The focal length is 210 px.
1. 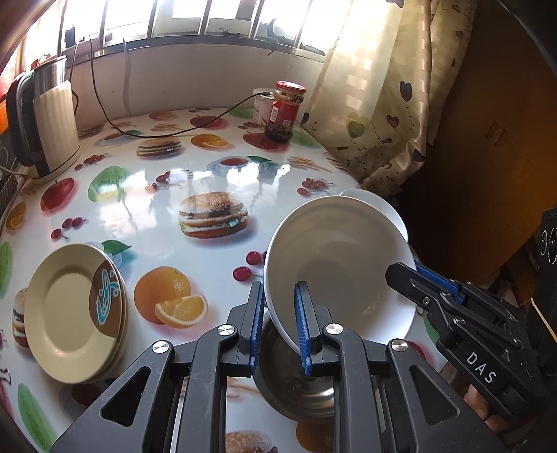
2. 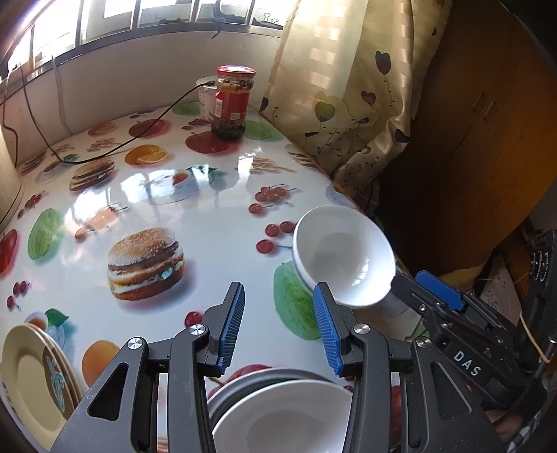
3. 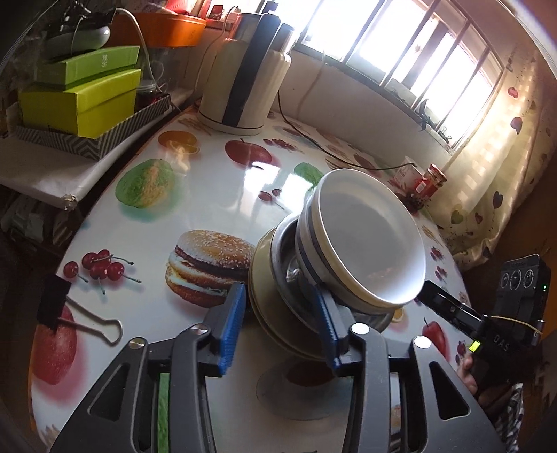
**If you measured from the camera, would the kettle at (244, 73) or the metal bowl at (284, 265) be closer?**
Between the kettle at (244, 73) and the metal bowl at (284, 265), the lens is nearest to the metal bowl.

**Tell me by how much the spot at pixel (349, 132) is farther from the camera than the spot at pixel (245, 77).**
The spot at pixel (349, 132) is farther from the camera than the spot at pixel (245, 77) by 359 mm.

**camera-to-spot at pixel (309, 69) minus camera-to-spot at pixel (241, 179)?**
The difference in camera distance, the spot at pixel (309, 69) minus the spot at pixel (241, 179), is 166 mm.

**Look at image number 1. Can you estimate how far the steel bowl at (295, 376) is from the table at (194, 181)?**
A string stretched from the table at (194, 181) to the steel bowl at (295, 376) would measure 295 mm.

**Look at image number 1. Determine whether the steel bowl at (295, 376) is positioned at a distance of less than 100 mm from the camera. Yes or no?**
no

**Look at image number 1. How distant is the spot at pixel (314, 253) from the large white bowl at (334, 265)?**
Taking depth into account, the large white bowl at (334, 265) and the spot at pixel (314, 253) are 20 mm apart.

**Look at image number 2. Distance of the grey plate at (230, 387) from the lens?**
The grey plate at (230, 387) appears at a camera distance of 125 mm.

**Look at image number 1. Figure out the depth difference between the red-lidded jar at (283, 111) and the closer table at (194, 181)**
From the camera, the red-lidded jar at (283, 111) is more distant than the table at (194, 181) by 90 mm.

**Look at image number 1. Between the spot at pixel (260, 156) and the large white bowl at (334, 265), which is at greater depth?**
Ranking the spot at pixel (260, 156) and the large white bowl at (334, 265) by depth, the farther comes out as the spot at pixel (260, 156).

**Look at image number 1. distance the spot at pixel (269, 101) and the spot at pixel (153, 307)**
The estimated distance from the spot at pixel (153, 307) to the spot at pixel (269, 101) is 467 mm.

